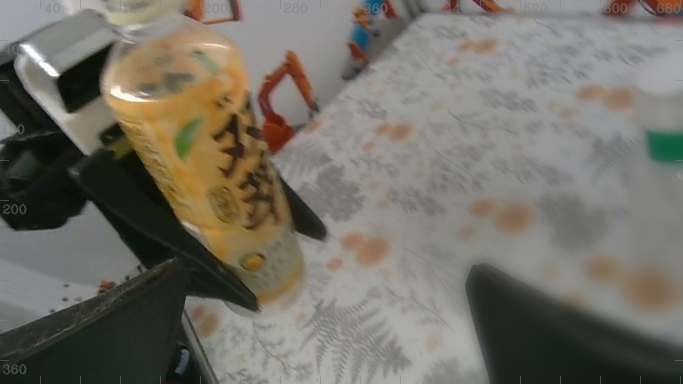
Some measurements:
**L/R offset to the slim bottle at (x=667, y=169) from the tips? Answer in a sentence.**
For the fingers to line up with the slim bottle at (x=667, y=169), the hand should shift 212 mm to the right.

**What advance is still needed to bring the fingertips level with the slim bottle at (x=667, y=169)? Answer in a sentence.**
Along where the gripper points, the separation between its tips and the slim bottle at (x=667, y=169) is 122 mm.

